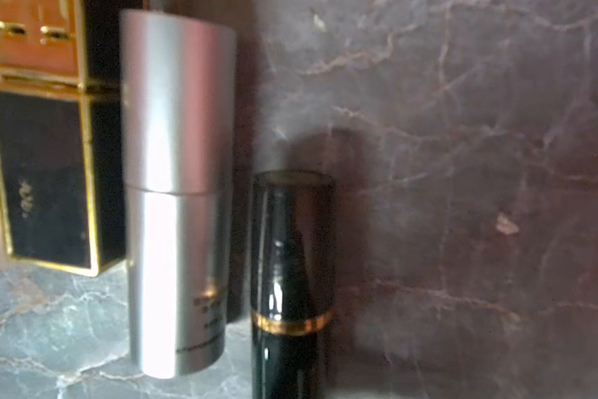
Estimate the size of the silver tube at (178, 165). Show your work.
Actual size ≈ 7.6 cm
Endpoints: (178, 17), (178, 375)
Apparent size = 375 - 17 = 358 px
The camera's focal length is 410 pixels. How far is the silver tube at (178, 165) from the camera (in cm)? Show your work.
Distance from the camera = focal length · actual size / apparent size = 410 · 7.6 / 358 = 8.7 cm
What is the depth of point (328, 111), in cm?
10.0
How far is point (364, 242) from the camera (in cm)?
10.7
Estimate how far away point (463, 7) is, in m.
0.090
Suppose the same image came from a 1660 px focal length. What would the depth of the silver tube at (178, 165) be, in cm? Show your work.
Distance from the camera = focal length · actual size / apparent size = 1660 · 7.6 / 358 = 35.2 cm
